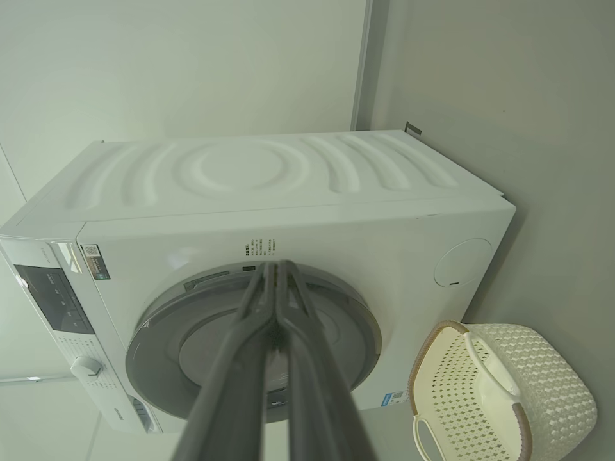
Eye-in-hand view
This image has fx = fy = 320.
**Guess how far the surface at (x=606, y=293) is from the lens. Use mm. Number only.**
384

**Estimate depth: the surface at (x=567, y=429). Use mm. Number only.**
400

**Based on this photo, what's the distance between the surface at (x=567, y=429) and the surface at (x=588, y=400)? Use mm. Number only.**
46

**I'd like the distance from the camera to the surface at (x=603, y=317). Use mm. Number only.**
391

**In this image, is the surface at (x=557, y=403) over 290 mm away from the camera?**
yes

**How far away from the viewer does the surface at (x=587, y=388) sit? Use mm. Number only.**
418

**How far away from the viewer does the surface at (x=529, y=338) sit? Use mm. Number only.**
456

